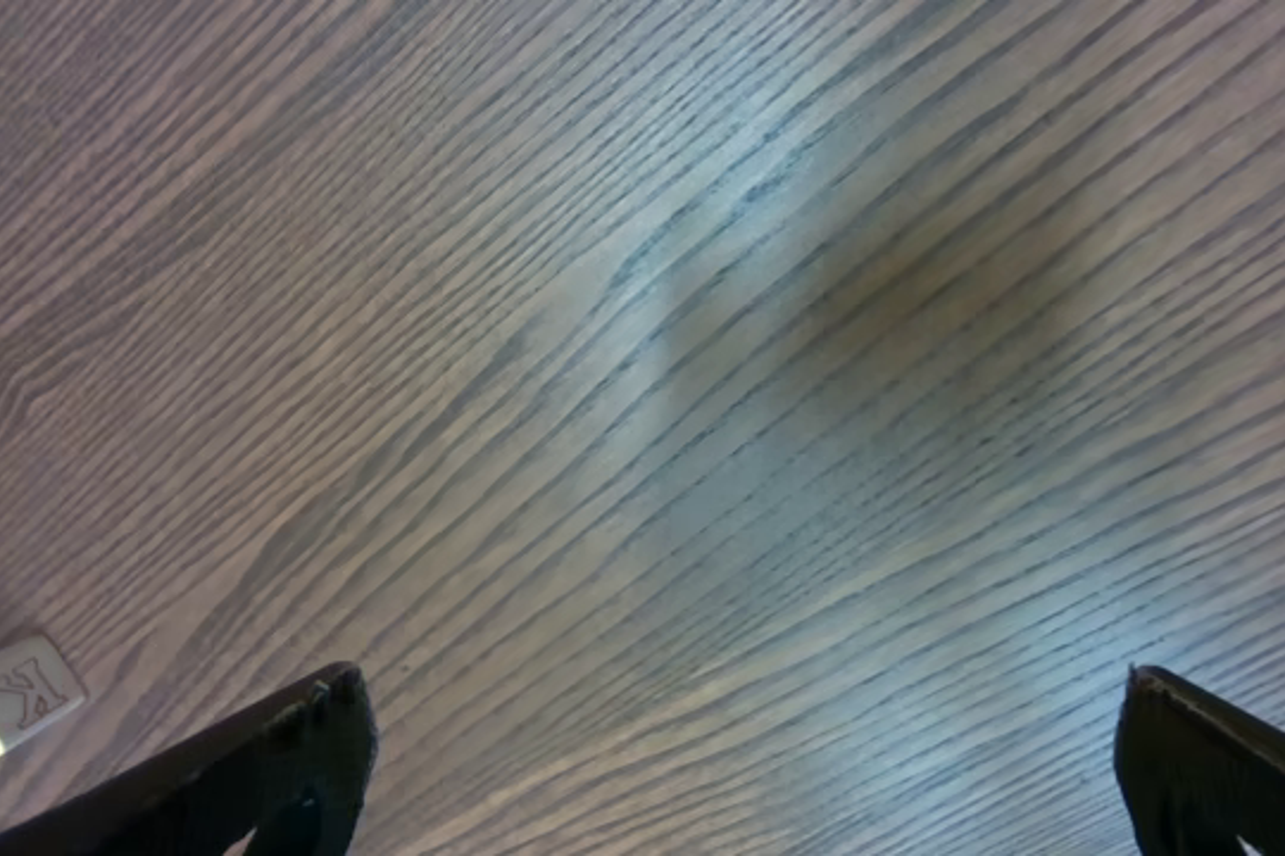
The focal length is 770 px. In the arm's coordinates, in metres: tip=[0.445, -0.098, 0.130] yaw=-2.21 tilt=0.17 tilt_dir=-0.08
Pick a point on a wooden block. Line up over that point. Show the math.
Wooden block: pixel (36, 693)
Going straight down, the gripper lands at: (786, 416)
Error right in the picture ≈ -0.262 m
Error up in the picture ≈ -0.109 m
Picture right, in the arm's axes = (cos(yaw), sin(yaw)) = (cos(-2.21), sin(-2.21)) = (-0.597, -0.803)
Picture up, in the arm's axes = (-sin(yaw), cos(yaw)) = (0.803, -0.597)
Move = error right × picture right + error up × picture up = -0.262 × (-0.597, -0.803) + (-0.109) × (0.803, -0.597) = (0.069, 0.275) m
Goal = tip + move = (0.445, -0.098) + (0.069, 0.275) = (0.514, 0.177) m
Length of the move = √(0.069² + 0.275²) = 0.284 m
Already lined up (within 0.02 m)? 0.284 ≥ 0.02, so no
